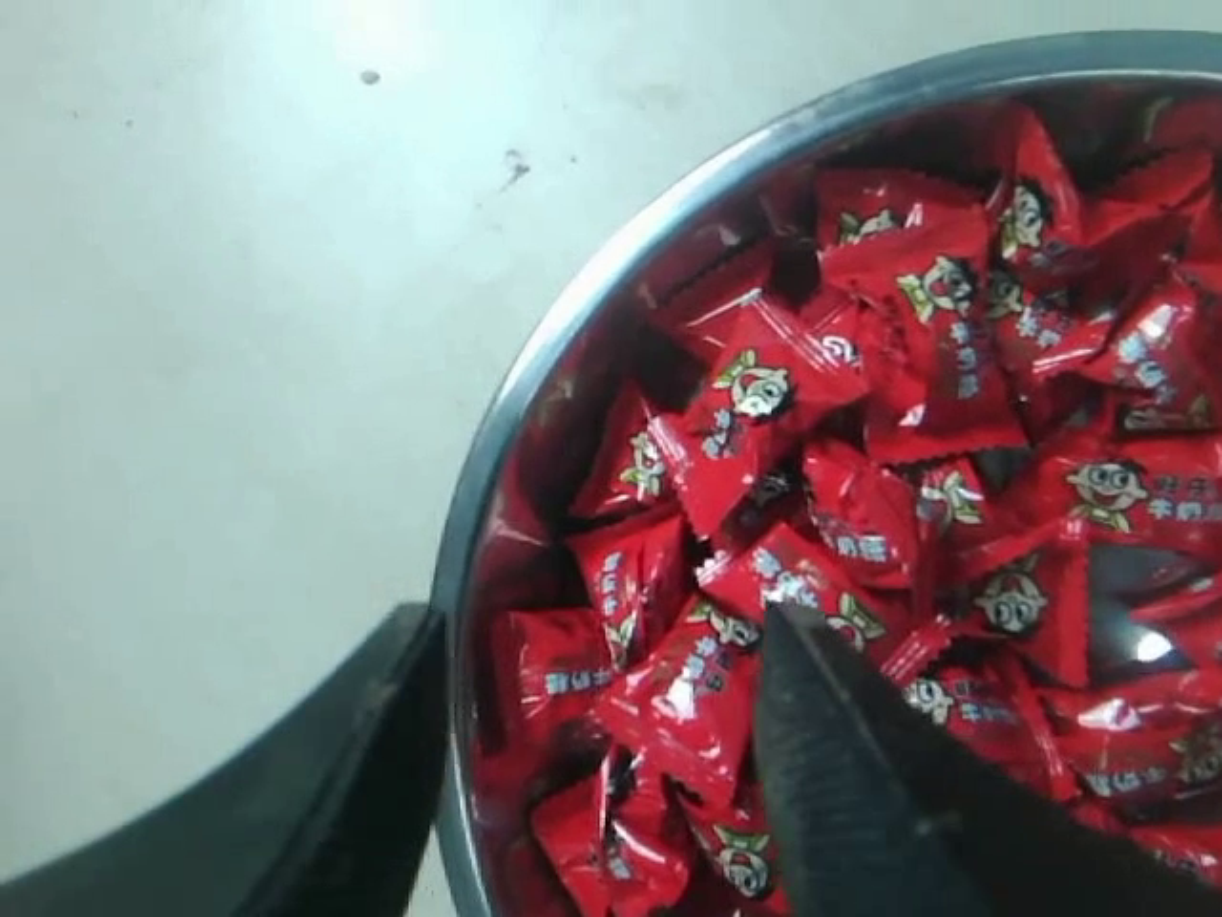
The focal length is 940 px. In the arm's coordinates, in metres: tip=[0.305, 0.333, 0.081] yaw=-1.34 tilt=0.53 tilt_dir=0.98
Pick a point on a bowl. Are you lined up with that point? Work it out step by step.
Bowl: at (1093, 85)
Going straight down, the gripper lands at: (730, 589)
Offset right in the image ≈ 0.063 m
Offset up in the image ≈ 0.091 m
Image right, in the arm's axes = (cos(yaw), sin(yaw)) = (cos(-1.34), sin(-1.34)) = (0.229, -0.973)
Image up, in the arm's axes = (-sin(yaw), cos(yaw)) = (0.973, 0.229)
Move = offset right × image right + offset up × image up = 0.063 × (0.229, -0.973) + 0.091 × (0.973, 0.229) = (0.103, -0.040) m
New position = tip + move = (0.305, 0.333) + (0.103, -0.040) = (0.408, 0.293) m
Length of the move = √(0.103² + (-0.040)²) = 0.110 m
Lined up (within 0.02 m)? 0.110 ≥ 0.02, so no
